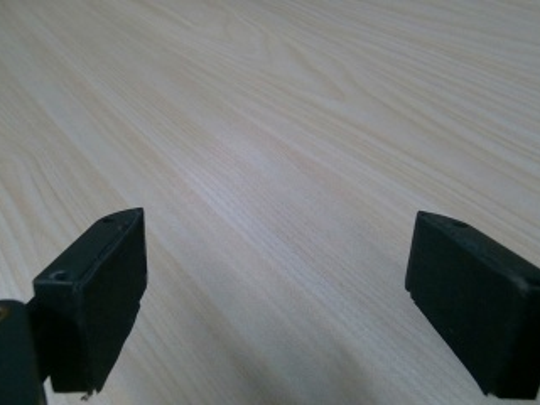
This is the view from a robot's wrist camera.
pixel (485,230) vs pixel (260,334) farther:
pixel (485,230)
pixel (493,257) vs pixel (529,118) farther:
pixel (529,118)
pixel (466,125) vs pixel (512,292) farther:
pixel (466,125)
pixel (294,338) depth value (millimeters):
133
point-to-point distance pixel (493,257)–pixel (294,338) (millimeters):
77
